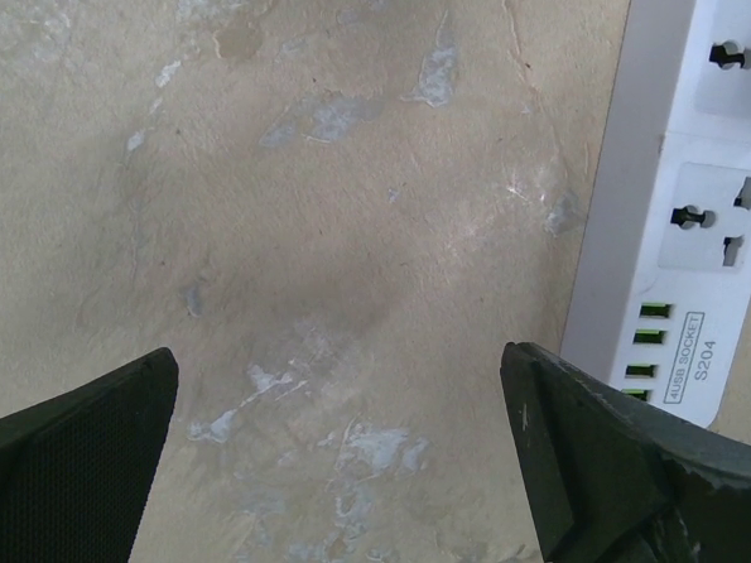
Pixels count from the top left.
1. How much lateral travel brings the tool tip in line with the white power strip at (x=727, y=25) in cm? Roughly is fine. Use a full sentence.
Measured left/right from the fingertips, the white power strip sits 11 centimetres to the right.
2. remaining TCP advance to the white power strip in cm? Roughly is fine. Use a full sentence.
Only counting the approach direction, the white power strip is forward of the fingertip plane by 8 centimetres.
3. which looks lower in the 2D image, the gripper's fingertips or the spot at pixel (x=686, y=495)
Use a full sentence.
The spot at pixel (x=686, y=495) is lower in the 2D image.
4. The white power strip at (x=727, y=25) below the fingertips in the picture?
No.
